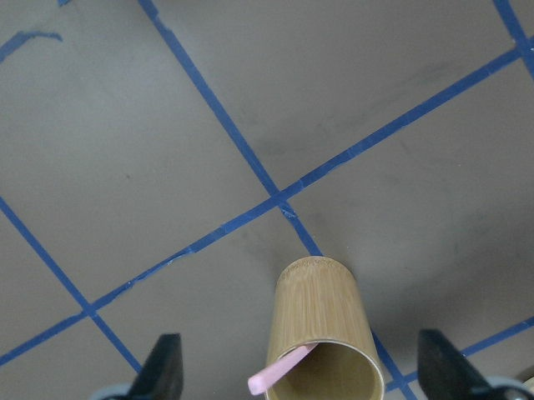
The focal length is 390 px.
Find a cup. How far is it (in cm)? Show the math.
Pixel: (318, 300)
Endpoints: (271, 328), (369, 328)
Span in pixels = 369 − 271 = 98 px
Actual span ≈ 7.4 cm
Depth = focal length × actual span ÷ span in pixels = 390 × 7.4 ÷ 98 = 29.4 cm
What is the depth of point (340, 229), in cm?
36.6
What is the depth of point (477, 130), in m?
0.33
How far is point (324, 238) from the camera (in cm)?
37.0
